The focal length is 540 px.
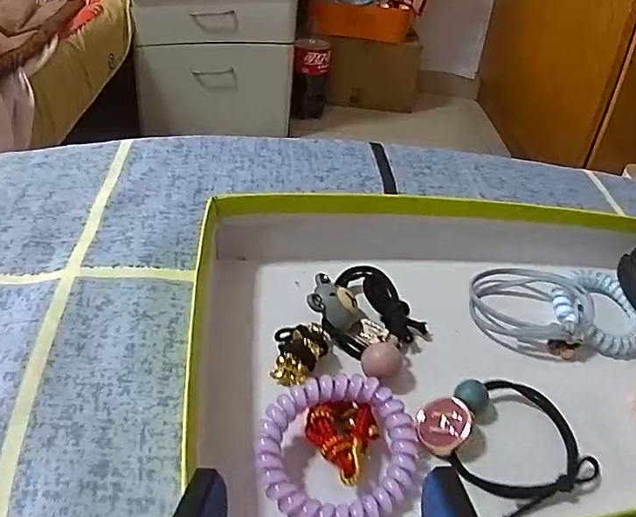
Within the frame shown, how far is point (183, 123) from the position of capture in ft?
4.303

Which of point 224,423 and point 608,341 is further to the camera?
point 608,341

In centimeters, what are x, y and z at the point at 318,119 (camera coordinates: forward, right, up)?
(149.4, 0.1, 39.7)

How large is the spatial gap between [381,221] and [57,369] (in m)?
0.149

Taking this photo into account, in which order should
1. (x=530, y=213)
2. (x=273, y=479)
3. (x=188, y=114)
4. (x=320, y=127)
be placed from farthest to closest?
(x=320, y=127), (x=188, y=114), (x=530, y=213), (x=273, y=479)

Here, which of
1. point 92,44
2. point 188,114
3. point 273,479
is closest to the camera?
point 273,479

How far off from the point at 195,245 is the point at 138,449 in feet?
0.350

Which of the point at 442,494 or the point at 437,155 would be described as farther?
the point at 437,155

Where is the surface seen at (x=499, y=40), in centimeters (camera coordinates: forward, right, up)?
(149.1, 54.3, 68.4)

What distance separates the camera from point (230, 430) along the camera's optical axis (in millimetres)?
172

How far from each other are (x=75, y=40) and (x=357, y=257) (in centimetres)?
93.6

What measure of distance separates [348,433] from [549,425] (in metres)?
0.082

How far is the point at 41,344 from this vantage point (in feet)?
0.633

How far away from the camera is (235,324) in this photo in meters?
0.210

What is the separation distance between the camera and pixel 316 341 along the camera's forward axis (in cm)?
19.2

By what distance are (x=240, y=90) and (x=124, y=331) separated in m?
1.162

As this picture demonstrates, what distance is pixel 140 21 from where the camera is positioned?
111.6cm

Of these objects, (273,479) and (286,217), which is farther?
(286,217)

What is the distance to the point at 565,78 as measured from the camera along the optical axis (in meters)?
1.078

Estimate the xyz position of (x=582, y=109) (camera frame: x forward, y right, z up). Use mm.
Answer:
(1012, 550, 333)

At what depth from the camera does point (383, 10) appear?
137.5 centimetres

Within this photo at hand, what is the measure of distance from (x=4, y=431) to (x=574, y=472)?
203 millimetres

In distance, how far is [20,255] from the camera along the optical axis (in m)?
0.235
